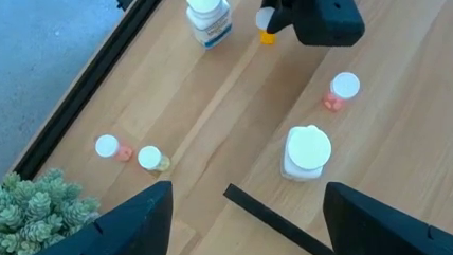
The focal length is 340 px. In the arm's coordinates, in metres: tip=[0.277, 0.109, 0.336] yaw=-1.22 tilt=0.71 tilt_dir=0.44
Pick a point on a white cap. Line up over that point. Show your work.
White cap: pixel (309, 146)
Spot straight below the gripper: (247, 253)
Offset right in the picture ≈ 0.059 m
Offset up in the picture ≈ 0.087 m
Picture right, in the arm's axes = (cos(yaw), sin(yaw)) = (cos(-1.22), sin(-1.22)) = (0.344, -0.939)
Picture up, in the arm's axes = (-sin(yaw), cos(yaw)) = (0.939, 0.344)
Move = offset right * picture right + offset up * picture up = 0.059 * (0.344, -0.939) + 0.087 * (0.939, 0.344) = (0.102, -0.025) m
Target = tip + move = (0.277, 0.109) + (0.102, -0.025) = (0.379, 0.084) m
Length of the move = sqrt(0.102^2 + (-0.025)^2) = 0.105 m
Lined up before the move (within 0.02 m)? 0.105 >= 0.02, so no
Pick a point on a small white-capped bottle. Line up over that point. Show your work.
Small white-capped bottle: pixel (207, 12)
Spot straight below the gripper: (247, 253)
Offset right in the picture ≈ -0.038 m
Offset up in the picture ≈ 0.265 m
Picture right, in the arm's axes = (cos(yaw), sin(yaw)) = (cos(-1.22), sin(-1.22)) = (0.344, -0.939)
Picture up, in the arm's axes = (-sin(yaw), cos(yaw)) = (0.939, 0.344)
Move = offset right * picture right + offset up * picture up = -0.038 * (0.344, -0.939) + 0.265 * (0.939, 0.344) = (0.236, 0.127) m
Target = tip + move = (0.277, 0.109) + (0.236, 0.127) = (0.513, 0.236) m
Length of the move = sqrt(0.236^2 + 0.127^2) = 0.268 m
Lined up before the move (within 0.02 m)? 0.268 >= 0.02, so no
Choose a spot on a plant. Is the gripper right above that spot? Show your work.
Plant: pixel (34, 213)
Spot straight below the gripper: (247, 253)
Offset right in the picture ≈ -0.208 m
Offset up in the picture ≈ 0.032 m
Picture right, in the arm's axes = (cos(yaw), sin(yaw)) = (cos(-1.22), sin(-1.22)) = (0.344, -0.939)
Picture up, in the arm's axes = (-sin(yaw), cos(yaw)) = (0.939, 0.344)
Move = offset right * picture right + offset up * picture up = -0.208 * (0.344, -0.939) + 0.032 * (0.939, 0.344) = (-0.042, 0.206) m
Target = tip + move = (0.277, 0.109) + (-0.042, 0.206) = (0.235, 0.315) m
Length of the move = sqrt((-0.042)^2 + 0.206^2) = 0.210 m
Lined up (within 0.02 m)? 0.210 >= 0.02, so no
